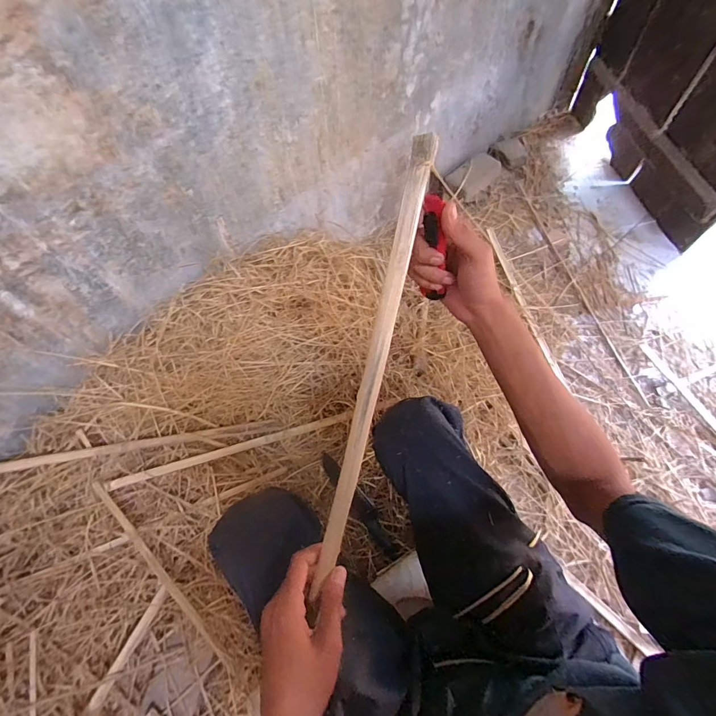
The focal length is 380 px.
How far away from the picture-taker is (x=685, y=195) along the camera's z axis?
1.139m

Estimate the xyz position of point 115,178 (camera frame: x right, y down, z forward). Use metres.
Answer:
(-0.437, -0.324, 0.678)

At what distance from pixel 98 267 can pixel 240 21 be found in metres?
0.521

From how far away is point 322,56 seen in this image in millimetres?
777

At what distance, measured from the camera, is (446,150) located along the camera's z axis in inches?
51.54

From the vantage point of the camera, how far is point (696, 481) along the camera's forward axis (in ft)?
2.934

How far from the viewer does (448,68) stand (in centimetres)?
102.0

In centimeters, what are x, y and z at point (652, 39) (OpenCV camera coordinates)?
(88.9, -96.2, 113.9)

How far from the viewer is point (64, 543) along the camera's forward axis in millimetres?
826

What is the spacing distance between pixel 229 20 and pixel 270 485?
893mm

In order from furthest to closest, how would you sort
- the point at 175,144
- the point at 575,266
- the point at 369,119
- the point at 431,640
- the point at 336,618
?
the point at 575,266, the point at 369,119, the point at 175,144, the point at 431,640, the point at 336,618

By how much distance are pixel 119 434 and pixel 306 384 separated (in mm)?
448

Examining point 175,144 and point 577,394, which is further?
point 577,394

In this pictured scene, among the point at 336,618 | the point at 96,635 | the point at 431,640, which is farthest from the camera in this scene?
the point at 96,635

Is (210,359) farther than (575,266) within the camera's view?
No

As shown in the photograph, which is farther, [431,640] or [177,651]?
[177,651]

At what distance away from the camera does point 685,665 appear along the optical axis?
10.73 inches

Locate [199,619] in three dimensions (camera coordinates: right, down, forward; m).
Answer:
(-0.308, 0.508, 0.732)

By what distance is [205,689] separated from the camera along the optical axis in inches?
29.45

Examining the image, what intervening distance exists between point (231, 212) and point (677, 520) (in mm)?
934

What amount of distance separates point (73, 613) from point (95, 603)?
0.184 ft

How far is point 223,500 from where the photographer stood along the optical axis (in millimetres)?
864

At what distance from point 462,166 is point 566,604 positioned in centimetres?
134.8
